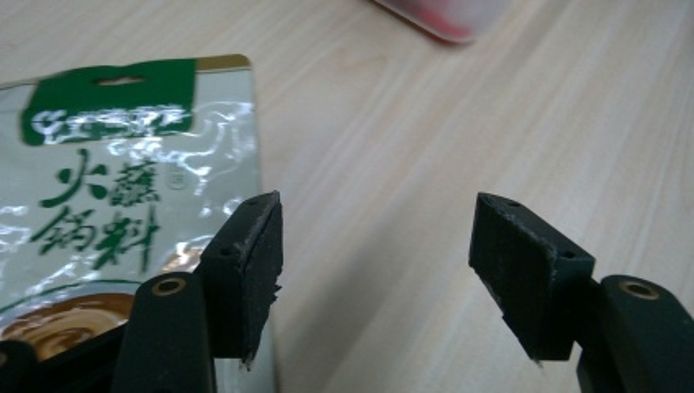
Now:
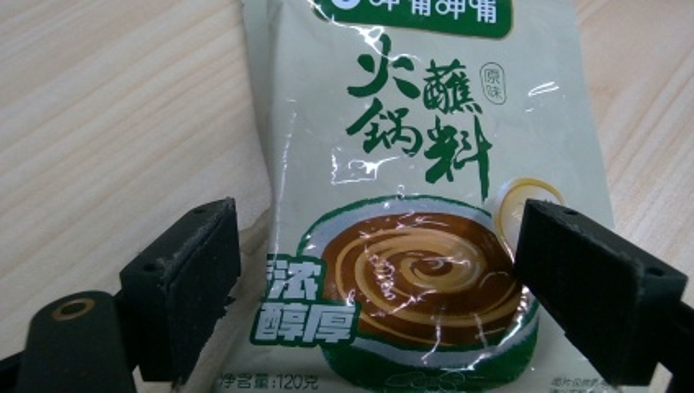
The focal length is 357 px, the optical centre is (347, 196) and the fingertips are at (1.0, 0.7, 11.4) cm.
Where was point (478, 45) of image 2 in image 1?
[170, 141]
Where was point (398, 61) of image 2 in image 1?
[94, 169]
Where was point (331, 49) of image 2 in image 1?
[32, 170]
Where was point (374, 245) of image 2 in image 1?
[29, 333]
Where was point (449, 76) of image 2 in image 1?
[138, 173]
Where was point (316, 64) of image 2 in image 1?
[16, 186]
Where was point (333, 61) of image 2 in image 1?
[31, 180]
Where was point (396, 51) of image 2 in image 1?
[94, 161]
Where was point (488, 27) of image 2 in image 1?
[176, 126]
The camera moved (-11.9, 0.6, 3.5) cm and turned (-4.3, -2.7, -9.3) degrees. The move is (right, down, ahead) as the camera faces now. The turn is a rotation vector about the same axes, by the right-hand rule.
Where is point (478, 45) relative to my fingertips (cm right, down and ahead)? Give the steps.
In image 1: (170, 141)
Lens distortion: small
With the camera's turn undone = (170, 141) rotated by (4.3, 2.7, 9.3) degrees = (201, 88)
Shift in x = 201 − 478 = -277 px
Pixels from centre = 201 − 347 = -146 px
Depth = (focal length × move right − pixels from centre × move ahead) / shift = (357 × (-11.9) − (-146) × 3.5) / (-277) = (-4248.3 − (-511)) / (-277) = -3737.3 / (-277) = 13.5 cm
Right of the camera = (x − centre x) × depth / focal length = (478 − 347) × 13.5 / 357 = 5.0 cm
Down from the camera = (y − centre y) × depth / focal length = (45 − 196) × 13.5 / 357 = -5.7 cm
From the fingertips = (right, down, depth) − fingertips = (5.0, -5.7, 13.5) − (1.0, 0.7, 11.4) = (4.0, -6.4, 2.1) cm
Is that point where the fingertips would close? no
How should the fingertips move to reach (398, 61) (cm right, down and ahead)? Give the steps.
In image 1: (94, 169)
Lens distortion: small
With the camera's turn undone = (94, 169) rotated by (4.3, 2.7, 9.3) degrees = (125, 105)
Shift in x = 125 − 398 = -273 px
Pixels from centre = 125 − 347 = -222 px
Depth = (focal length × move right − pixels from centre × move ahead) / shift = (357 × (-11.9) − (-222) × 3.5) / (-273) = (-4248.3 − (-777)) / (-273) = -3471.3 / (-273) = 12.7 cm
Right of the camera = (x − centre x) × depth / focal length = (398 − 347) × 12.7 / 357 = 1.8 cm
Down from the camera = (y − centre y) × depth / focal length = (61 − 196) × 12.7 / 357 = -4.8 cm
From the fingertips = (right, down, depth) − fingertips = (1.8, -4.8, 12.7) − (1.0, 0.7, 11.4) = (0.8, -5.5, 1.3) cm
Is that point where the fingertips would close? no
